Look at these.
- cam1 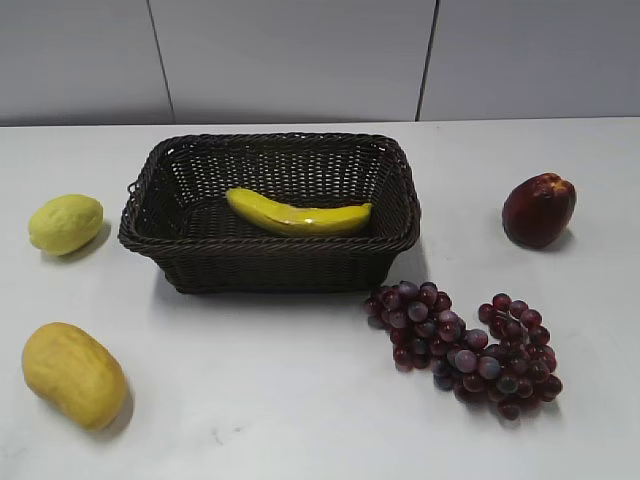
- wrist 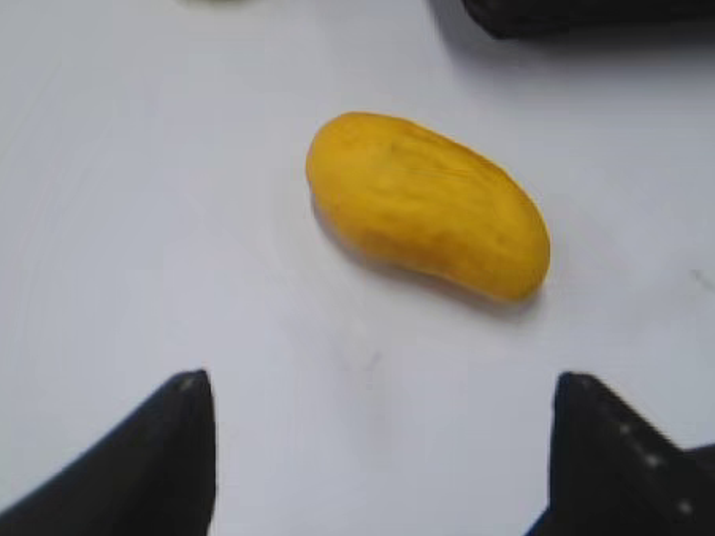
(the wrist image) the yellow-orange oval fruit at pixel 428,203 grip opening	6.1 cm.
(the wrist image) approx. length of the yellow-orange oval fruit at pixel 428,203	11.3 cm.
